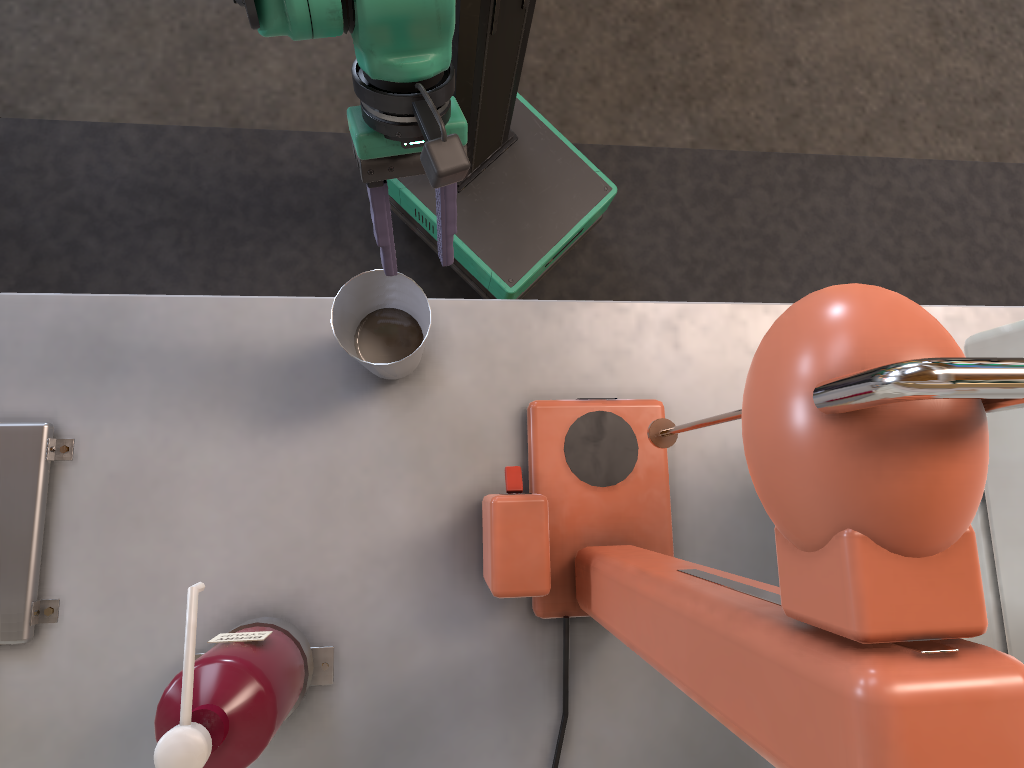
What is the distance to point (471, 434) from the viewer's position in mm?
743

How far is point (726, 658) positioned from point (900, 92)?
2275 millimetres

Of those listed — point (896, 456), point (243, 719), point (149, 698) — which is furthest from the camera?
point (149, 698)

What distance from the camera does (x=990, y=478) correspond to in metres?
0.54

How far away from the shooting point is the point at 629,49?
74.61 inches

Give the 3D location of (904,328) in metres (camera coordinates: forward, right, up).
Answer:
(0.255, 0.161, 0.023)

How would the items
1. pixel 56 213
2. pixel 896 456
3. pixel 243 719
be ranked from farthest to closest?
1. pixel 56 213
2. pixel 243 719
3. pixel 896 456

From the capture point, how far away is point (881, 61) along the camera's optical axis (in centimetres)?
200.0

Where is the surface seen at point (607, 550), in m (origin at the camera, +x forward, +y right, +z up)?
(0.650, 0.100, -0.174)

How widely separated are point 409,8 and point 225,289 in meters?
1.44

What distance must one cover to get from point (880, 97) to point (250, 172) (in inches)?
75.99

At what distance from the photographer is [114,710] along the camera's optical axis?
65.0cm

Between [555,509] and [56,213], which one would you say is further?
[56,213]

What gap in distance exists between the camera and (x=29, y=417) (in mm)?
687

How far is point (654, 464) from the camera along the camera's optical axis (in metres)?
0.74

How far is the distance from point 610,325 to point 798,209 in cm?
138.4

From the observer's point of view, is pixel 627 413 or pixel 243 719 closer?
pixel 243 719

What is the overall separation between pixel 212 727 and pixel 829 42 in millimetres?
2378

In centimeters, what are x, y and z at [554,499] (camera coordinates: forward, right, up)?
(71.7, 4.9, -13.3)

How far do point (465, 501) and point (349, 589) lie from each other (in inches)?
6.33

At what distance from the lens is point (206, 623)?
26.55 inches

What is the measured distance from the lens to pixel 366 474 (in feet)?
2.36

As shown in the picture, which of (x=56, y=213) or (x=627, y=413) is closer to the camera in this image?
(x=627, y=413)
